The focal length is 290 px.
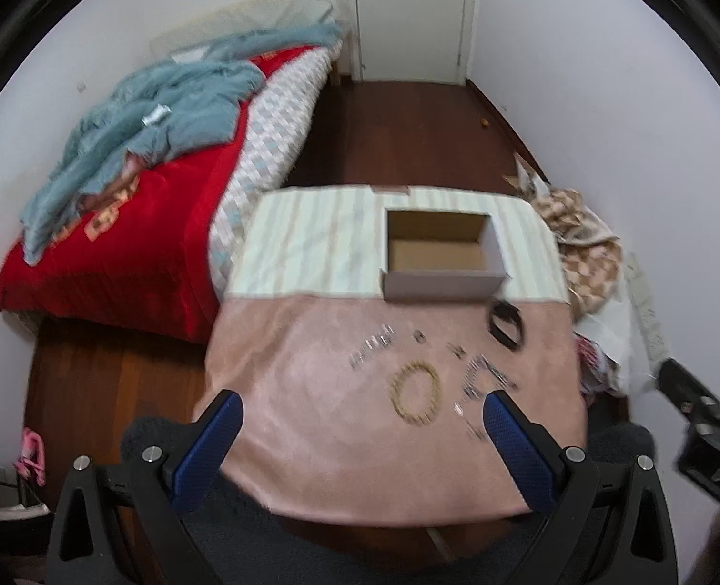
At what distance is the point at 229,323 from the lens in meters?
0.421

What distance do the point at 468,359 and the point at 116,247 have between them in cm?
72.0

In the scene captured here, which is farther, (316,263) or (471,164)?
(471,164)

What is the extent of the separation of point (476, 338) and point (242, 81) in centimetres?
97.4

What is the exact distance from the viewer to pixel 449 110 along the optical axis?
1.610m

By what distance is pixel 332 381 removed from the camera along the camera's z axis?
372 mm

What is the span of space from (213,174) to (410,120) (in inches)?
55.79

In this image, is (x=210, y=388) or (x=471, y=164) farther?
(x=471, y=164)

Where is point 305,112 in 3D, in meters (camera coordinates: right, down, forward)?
(-0.174, -0.582, 0.802)

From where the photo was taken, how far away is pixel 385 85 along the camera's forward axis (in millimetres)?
1869

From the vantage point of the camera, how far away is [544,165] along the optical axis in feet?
3.710

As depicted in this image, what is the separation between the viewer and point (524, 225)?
1.606 ft

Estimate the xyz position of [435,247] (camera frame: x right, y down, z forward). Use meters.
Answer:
(0.126, -0.076, 0.471)

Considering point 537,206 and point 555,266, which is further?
point 537,206

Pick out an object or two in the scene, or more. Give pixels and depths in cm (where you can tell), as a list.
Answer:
- black band (505,324)
- wooden bead bracelet (416,393)
- open cardboard box (442,288): 40.1 cm
- silver chain (371,346)

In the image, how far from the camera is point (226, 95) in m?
0.641

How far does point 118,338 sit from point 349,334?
1.093 m

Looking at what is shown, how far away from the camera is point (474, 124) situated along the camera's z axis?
1.513m
